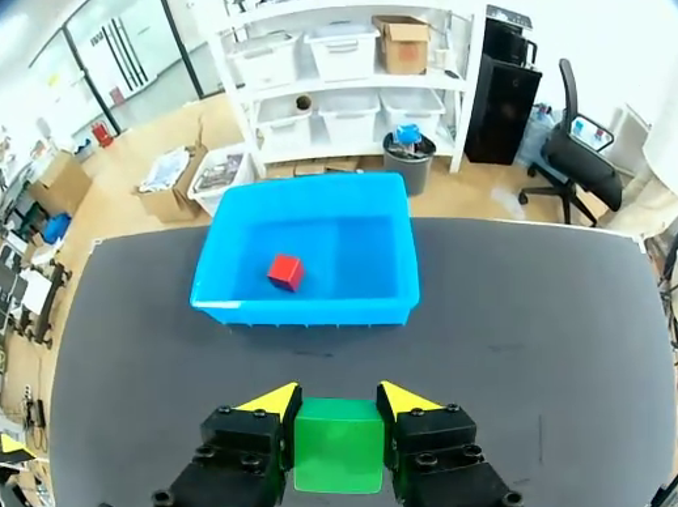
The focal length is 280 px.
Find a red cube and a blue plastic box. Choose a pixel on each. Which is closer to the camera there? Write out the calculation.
Red cube: at (285, 272), depth ≈ 29.9 cm
Blue plastic box: at (344, 222), depth ≈ 35.7 cm
Compare the depths: 29.9 < 35.7
Closer: red cube
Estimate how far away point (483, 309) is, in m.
0.29
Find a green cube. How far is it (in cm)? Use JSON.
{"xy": [338, 433], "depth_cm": 8.4}
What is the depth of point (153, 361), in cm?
28.7
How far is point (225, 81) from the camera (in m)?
0.92
